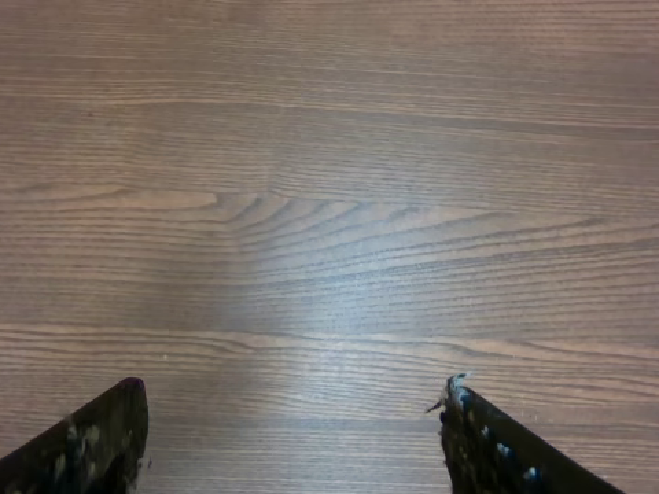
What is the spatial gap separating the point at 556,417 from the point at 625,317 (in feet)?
0.388

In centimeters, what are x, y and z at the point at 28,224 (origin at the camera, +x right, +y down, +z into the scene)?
(-26.4, -2.0, 37.2)

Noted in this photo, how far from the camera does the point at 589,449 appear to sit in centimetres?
41.3

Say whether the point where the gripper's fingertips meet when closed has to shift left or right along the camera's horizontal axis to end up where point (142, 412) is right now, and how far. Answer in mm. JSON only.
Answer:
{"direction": "left", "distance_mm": 33}

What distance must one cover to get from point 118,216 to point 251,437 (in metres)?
0.224

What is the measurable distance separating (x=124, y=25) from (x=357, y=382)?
0.399 meters

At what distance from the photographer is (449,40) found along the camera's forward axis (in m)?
0.459

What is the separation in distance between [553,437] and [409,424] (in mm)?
134

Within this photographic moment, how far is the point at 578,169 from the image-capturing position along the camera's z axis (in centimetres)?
45.6

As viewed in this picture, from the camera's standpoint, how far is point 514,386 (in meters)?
0.412

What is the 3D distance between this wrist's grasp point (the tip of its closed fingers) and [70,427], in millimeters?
44

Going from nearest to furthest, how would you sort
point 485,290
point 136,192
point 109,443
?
point 109,443 → point 136,192 → point 485,290

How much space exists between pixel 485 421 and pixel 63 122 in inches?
17.21

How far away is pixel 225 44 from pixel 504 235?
12.76 inches

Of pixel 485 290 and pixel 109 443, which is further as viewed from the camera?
pixel 485 290

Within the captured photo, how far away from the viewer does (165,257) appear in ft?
1.262

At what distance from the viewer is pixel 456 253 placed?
42.4 cm

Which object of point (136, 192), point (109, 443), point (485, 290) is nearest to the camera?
point (109, 443)

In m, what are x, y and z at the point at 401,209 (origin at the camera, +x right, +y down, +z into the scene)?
(0.067, -0.035, 0.423)

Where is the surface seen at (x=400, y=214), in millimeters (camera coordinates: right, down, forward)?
(65, -30, 422)

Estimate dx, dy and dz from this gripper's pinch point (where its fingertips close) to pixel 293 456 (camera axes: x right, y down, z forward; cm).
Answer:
(-2.5, 14.4, 28.0)

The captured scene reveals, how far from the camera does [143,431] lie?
9.4cm

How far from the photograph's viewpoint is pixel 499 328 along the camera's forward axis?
418mm

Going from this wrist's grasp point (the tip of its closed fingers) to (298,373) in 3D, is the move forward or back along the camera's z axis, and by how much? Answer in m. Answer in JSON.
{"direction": "forward", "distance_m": 0.291}

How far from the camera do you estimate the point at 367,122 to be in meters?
0.432

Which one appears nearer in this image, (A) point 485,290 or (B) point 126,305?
(B) point 126,305
